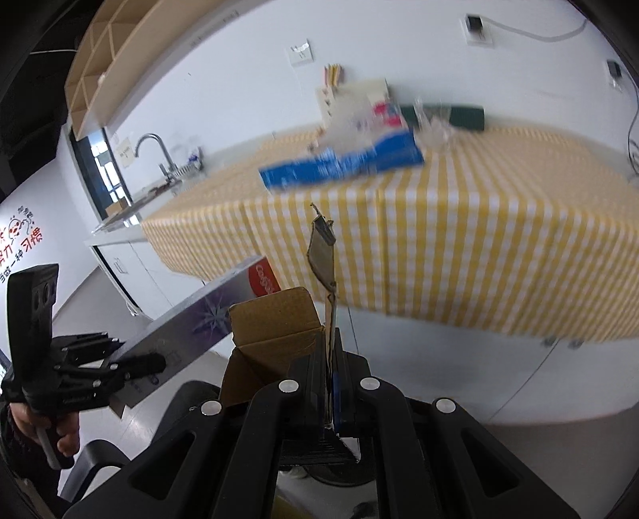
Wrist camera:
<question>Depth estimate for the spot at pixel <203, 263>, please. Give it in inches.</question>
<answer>The camera is separated from the spot at pixel <203, 263> by 18.6 in.</answer>
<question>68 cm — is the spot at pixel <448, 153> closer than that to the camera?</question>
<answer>yes</answer>
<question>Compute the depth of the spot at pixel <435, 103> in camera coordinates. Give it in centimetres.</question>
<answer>The distance from the camera to the spot at pixel <435, 103> is 55.7 cm.</answer>
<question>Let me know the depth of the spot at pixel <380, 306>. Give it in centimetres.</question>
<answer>Relative to the camera, the spot at pixel <380, 306> sits at a depth of 34.1 cm.</answer>
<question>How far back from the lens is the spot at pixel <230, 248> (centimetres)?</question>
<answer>From where the picture was taken, the spot at pixel <230, 248> is about 39.5 cm away.</answer>
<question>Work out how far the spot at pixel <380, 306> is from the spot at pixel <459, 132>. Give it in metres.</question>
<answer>In the real scene, the spot at pixel <380, 306> and the spot at pixel <459, 132> are separated by 0.502 m, point to point.</answer>
